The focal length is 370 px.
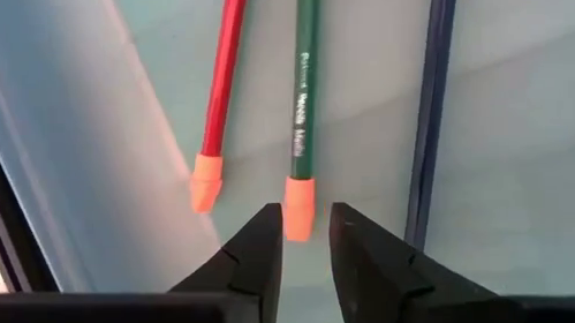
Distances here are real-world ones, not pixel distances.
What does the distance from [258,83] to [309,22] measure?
2.8 centimetres

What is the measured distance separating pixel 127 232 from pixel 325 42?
125mm

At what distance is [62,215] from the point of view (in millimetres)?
184

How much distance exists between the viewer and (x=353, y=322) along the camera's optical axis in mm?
82

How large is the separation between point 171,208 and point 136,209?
20 millimetres

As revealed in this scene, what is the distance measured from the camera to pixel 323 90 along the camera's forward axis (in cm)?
13.1

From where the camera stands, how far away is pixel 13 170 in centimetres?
18.2

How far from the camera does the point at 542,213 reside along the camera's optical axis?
117 mm

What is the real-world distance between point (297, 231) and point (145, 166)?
7.5cm

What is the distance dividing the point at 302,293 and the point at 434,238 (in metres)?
0.056

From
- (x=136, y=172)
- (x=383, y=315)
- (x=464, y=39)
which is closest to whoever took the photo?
(x=383, y=315)

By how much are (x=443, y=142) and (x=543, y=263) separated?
4.9 centimetres

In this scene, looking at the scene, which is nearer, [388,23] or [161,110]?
[388,23]

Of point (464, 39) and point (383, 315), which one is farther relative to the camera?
point (464, 39)

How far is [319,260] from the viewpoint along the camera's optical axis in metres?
0.145

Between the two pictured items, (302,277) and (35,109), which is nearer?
(302,277)

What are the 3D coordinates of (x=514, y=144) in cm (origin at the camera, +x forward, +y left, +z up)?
(11.6, -6.9, 0.5)

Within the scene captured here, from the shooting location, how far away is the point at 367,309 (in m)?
0.073

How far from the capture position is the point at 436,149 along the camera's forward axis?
0.400 feet

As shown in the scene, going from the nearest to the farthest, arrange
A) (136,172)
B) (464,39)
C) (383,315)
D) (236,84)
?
(383,315) → (464,39) → (236,84) → (136,172)

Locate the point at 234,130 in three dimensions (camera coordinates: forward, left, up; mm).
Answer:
(145, 21, 12)

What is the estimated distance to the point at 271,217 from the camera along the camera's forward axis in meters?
0.096

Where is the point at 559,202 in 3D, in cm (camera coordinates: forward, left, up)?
(11.5, -8.2, -1.2)
